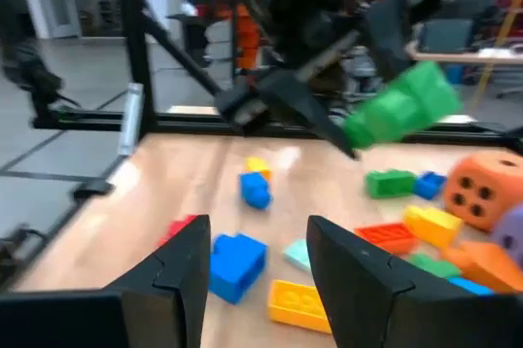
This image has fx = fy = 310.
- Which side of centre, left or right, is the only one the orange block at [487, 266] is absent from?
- left
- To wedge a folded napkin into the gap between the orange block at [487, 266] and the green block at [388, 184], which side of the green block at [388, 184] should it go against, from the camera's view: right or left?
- right
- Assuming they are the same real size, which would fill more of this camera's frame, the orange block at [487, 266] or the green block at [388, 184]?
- the orange block
